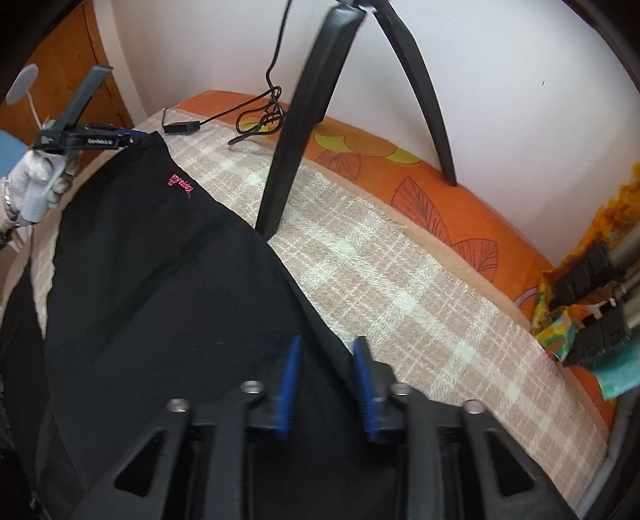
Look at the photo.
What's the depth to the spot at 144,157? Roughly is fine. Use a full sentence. The depth at the spot at 144,157 is 21 cm.
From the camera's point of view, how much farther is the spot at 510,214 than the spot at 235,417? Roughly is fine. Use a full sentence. The difference in camera distance, the spot at 510,214 minus the spot at 235,417, is 10 cm.
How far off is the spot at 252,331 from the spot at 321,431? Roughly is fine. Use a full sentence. The 3D distance between the spot at 321,431 and the spot at 252,331 comes to 6 cm.
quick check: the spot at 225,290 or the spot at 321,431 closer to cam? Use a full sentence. When the spot at 225,290 and the spot at 321,431 are compared by distance to the camera, the closer is the spot at 321,431.
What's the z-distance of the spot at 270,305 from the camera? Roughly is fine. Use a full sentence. In camera coordinates, the spot at 270,305 has a depth of 13 cm.
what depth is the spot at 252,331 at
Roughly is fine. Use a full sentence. The image puts the spot at 252,331 at a depth of 13 cm.
